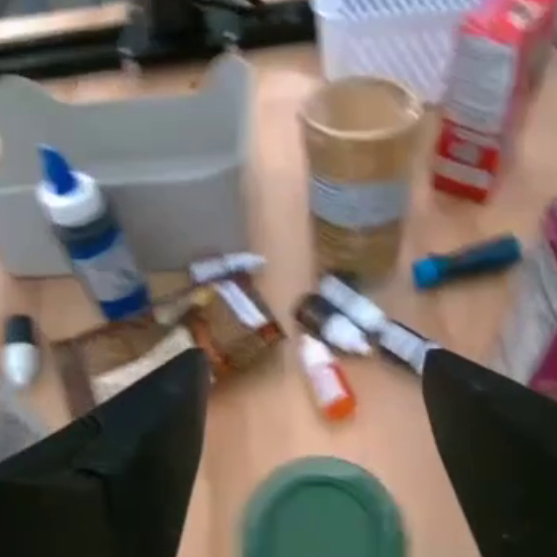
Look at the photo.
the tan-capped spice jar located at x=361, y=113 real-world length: 4.3 in
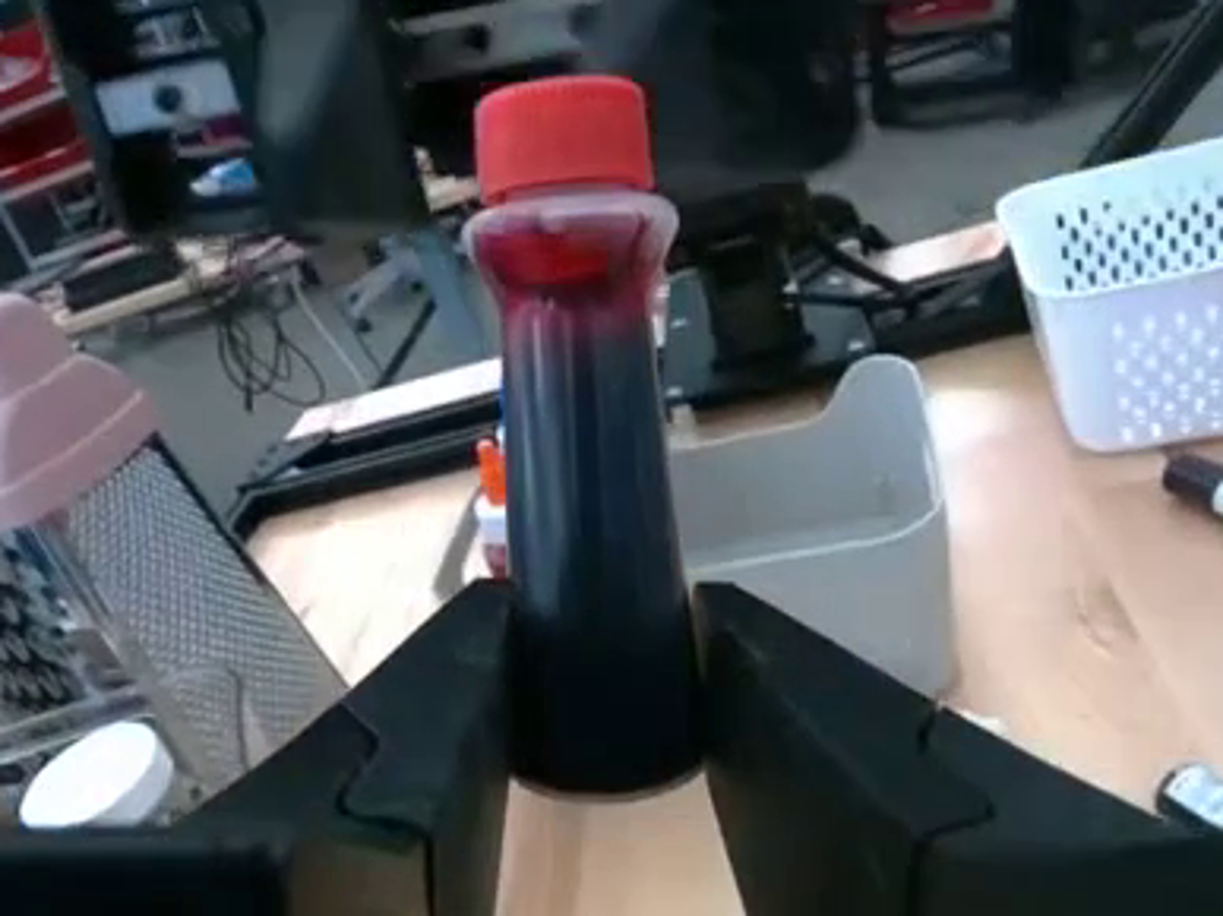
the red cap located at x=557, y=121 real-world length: 0.6 in
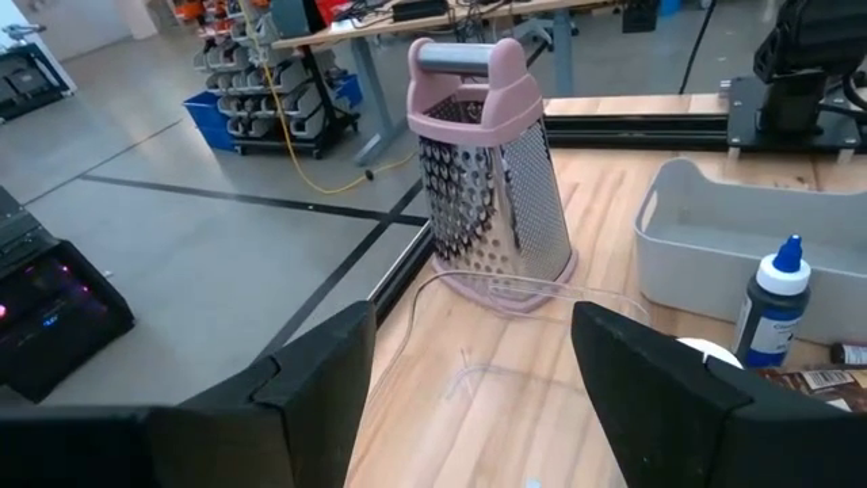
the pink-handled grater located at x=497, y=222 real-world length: 9.7 in
